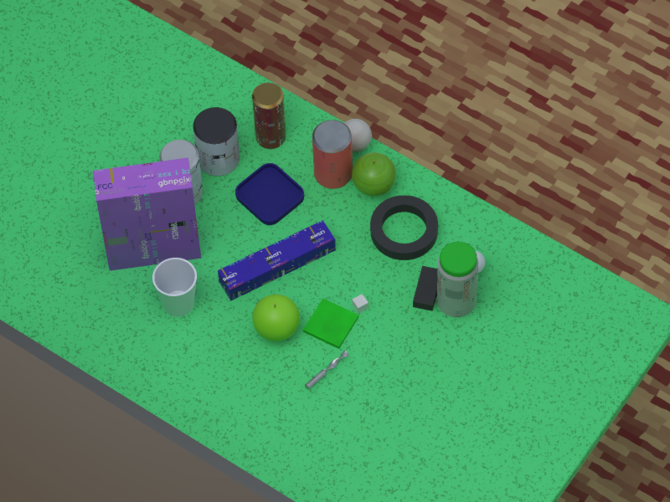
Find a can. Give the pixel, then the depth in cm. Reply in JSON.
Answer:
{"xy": [269, 115], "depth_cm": 442.6}

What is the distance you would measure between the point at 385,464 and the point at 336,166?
531 mm

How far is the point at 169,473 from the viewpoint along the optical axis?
3861 millimetres

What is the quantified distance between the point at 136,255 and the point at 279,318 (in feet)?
0.913

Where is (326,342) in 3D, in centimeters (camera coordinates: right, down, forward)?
(-1.4, 15.1, 432.5)

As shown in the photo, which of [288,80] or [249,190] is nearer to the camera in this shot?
[249,190]

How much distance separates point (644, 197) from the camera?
5.319 metres

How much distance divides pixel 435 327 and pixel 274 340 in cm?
26.8

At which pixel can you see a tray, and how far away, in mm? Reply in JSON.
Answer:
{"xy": [270, 193], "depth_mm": 4471}

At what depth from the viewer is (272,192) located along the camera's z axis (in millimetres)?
4473

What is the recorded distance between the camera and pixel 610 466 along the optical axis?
501.6cm

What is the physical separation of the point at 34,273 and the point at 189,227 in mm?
288

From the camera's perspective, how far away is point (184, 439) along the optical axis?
375.1 cm

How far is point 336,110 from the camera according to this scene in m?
5.442

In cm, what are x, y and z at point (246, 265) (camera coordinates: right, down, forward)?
(-14.7, 2.4, 435.9)

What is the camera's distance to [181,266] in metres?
4.323

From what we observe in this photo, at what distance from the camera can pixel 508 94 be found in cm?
545.4

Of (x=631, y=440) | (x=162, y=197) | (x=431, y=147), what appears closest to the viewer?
(x=162, y=197)

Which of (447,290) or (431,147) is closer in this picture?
(447,290)
